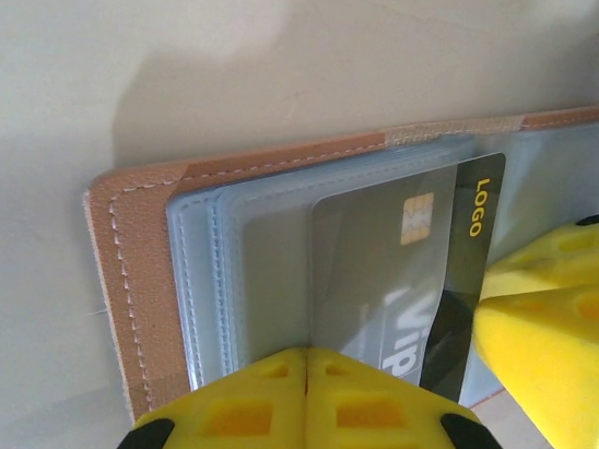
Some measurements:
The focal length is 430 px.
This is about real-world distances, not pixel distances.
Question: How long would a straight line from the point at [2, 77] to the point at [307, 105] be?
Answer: roughly 5 cm

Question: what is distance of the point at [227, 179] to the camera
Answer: roughly 8 cm

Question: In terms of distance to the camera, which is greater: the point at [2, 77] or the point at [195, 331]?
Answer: the point at [195, 331]

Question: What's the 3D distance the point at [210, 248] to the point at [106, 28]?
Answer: roughly 4 cm

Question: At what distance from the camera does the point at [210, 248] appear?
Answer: roughly 8 cm

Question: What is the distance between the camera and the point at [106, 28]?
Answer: roughly 6 cm

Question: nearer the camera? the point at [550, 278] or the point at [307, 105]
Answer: the point at [307, 105]

